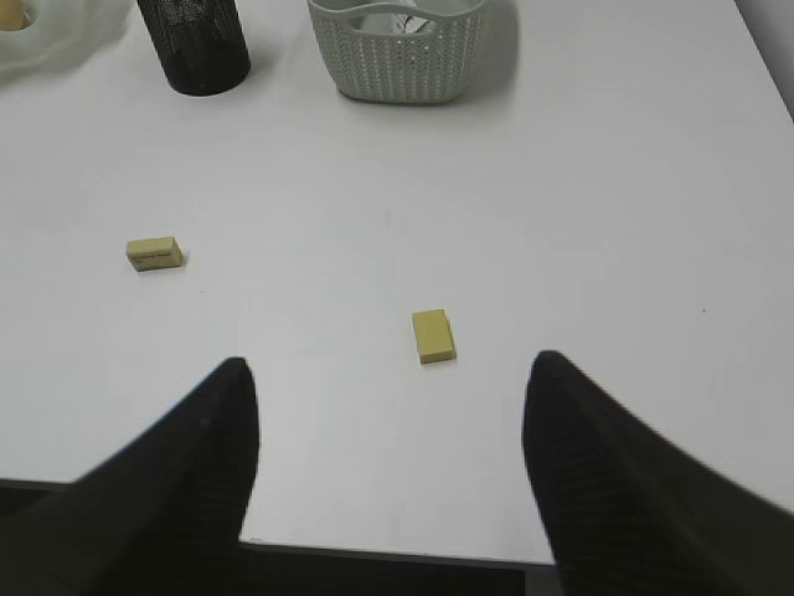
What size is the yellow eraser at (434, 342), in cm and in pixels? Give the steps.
True size: about 3.3 cm
Edge pixels: (429, 310), (438, 361)
Apparent size = sqrt((438 - 429)^2 + (361 - 310)^2) = 52 px
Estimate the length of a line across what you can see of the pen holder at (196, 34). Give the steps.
True size: about 7.4 cm
Edge pixels: (157, 52), (241, 29)
Apparent size = sqrt((241 - 157)^2 + (52 - 29)^2) = 87 px
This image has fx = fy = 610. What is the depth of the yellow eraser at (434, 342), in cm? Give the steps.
Distance = focal length * true size / apparent size = 610 * 3.3 / 52 = 38.7 cm
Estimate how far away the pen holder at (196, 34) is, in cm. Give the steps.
Distance = focal length * true size / apparent size = 610 * 7.4 / 87 = 51.9 cm
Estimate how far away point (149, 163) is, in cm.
49.7
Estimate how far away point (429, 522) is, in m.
0.318
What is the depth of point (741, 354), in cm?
36.7
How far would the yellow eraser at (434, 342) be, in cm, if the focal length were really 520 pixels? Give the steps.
Distance = focal length * true size / apparent size = 520 * 3.3 / 52 = 33.0 cm
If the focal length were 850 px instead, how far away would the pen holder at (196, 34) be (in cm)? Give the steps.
Distance = focal length * true size / apparent size = 850 * 7.4 / 87 = 72.3 cm
